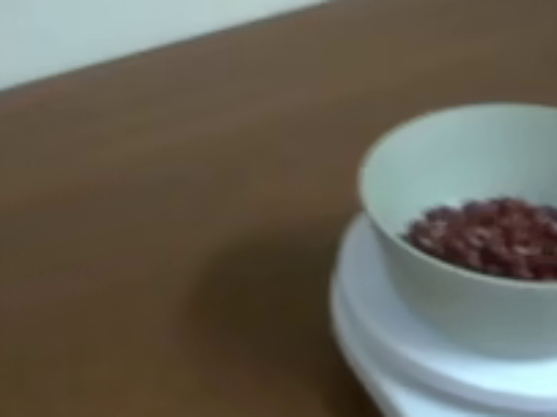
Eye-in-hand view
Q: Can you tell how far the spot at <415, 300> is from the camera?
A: about 351 mm
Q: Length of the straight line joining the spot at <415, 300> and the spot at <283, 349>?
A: about 83 mm
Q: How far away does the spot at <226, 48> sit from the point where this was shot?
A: about 669 mm
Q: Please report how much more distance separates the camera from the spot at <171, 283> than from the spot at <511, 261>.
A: about 80 mm
